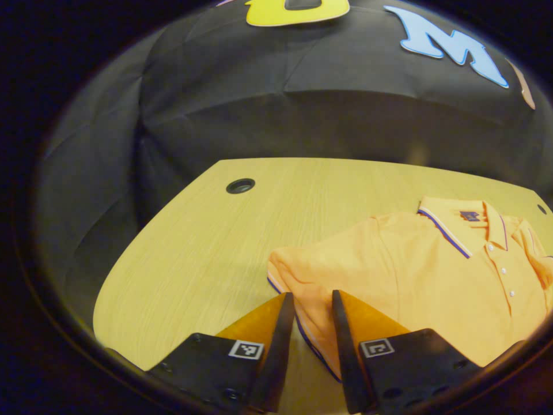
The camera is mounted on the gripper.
Which is at a greater distance from the camera, the surface at [286, 105] or the surface at [300, 345]?
the surface at [286, 105]
Figure out whether the surface at [174, 191] or the surface at [419, 139] is nearer the camera.
the surface at [419, 139]
how far away is the surface at [307, 343] from the camera in this shot
I need it in centimeters.
around 10.7cm
distance the surface at [286, 105] and the surface at [359, 174]
I need it in centimeters.
around 24.2cm
What depth does the camera see the surface at [266, 173] at? I need it in centimeters.
around 36.4cm
what is distance between the surface at [419, 139] and the surface at [266, 173]
I need it in centimeters.
around 35.9cm
